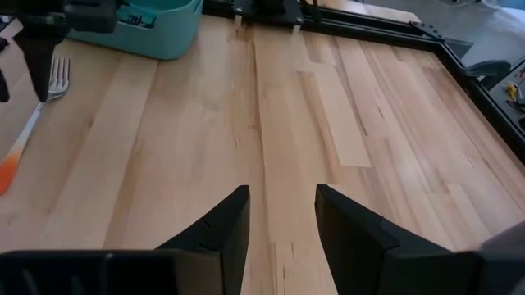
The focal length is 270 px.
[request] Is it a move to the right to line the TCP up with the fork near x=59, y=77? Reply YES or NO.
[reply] NO
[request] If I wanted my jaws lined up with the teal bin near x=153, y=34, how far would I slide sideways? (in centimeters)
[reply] Approximately 14.2 cm to the left.
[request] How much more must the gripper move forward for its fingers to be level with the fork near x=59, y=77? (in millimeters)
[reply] Around 222 mm forward.
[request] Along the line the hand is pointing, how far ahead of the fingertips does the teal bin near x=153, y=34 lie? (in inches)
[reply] Around 10.0 in to go.
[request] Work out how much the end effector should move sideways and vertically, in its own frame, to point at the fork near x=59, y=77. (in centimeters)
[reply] It's 24.7 cm to the left and 2.6 cm up in the gripper's frame.
